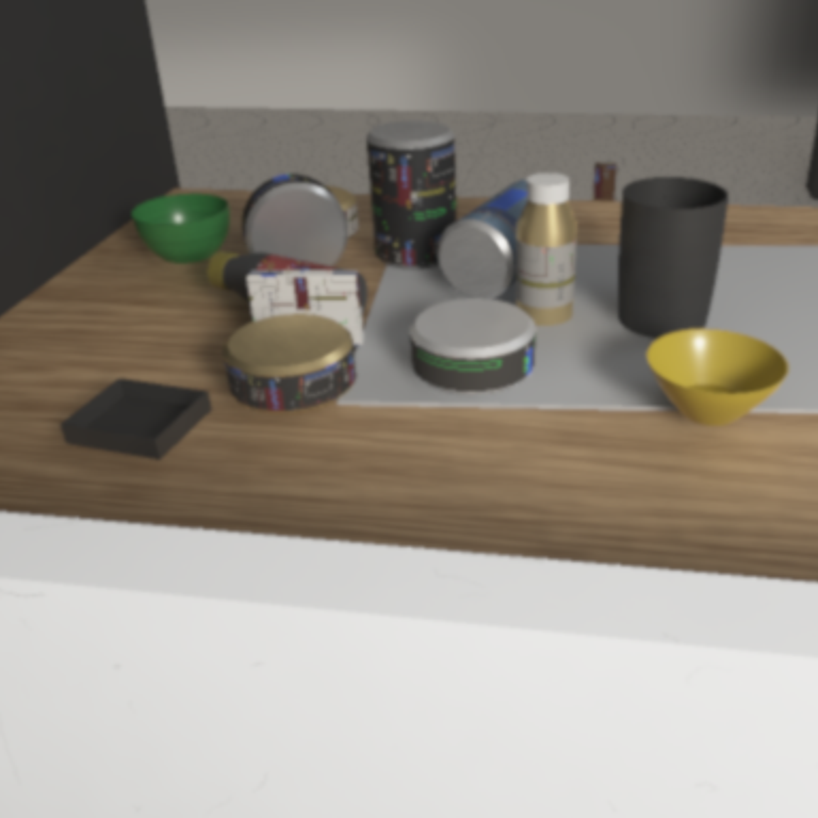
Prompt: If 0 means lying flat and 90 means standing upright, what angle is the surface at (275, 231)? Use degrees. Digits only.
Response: 90

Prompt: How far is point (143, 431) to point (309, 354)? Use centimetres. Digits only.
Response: 11.5

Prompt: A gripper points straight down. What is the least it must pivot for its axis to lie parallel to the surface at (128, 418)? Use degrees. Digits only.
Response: 90

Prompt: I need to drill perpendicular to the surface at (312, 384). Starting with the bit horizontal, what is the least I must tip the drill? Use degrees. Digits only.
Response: 0

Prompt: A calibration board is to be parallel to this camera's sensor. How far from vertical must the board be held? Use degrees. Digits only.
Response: 31

